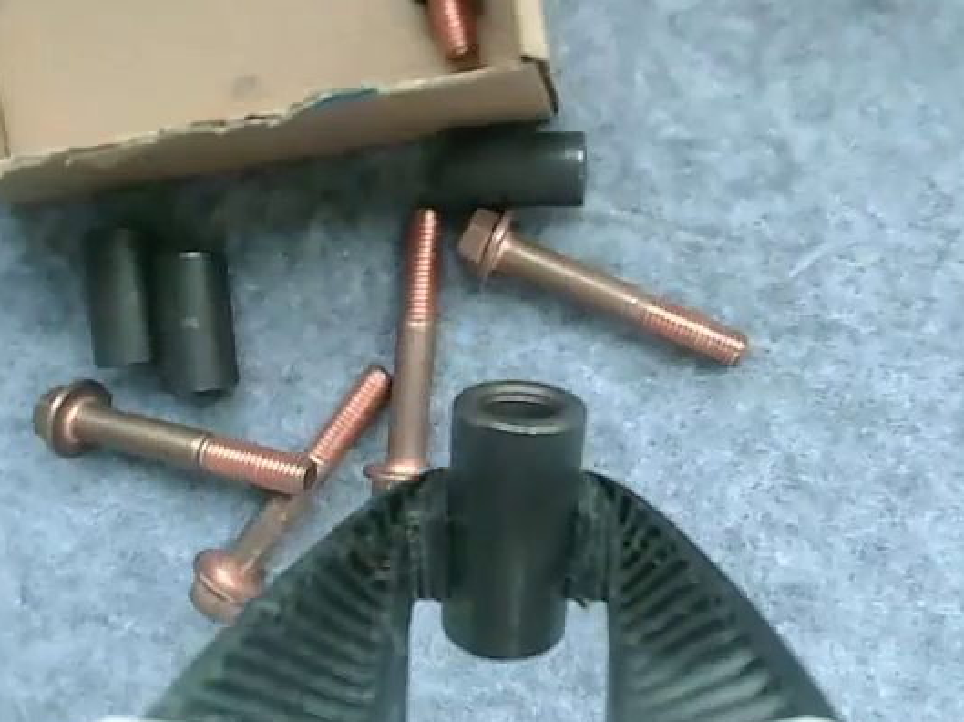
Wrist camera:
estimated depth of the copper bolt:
0.20 meters.
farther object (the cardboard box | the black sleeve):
The cardboard box.
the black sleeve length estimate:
0.04 meters.
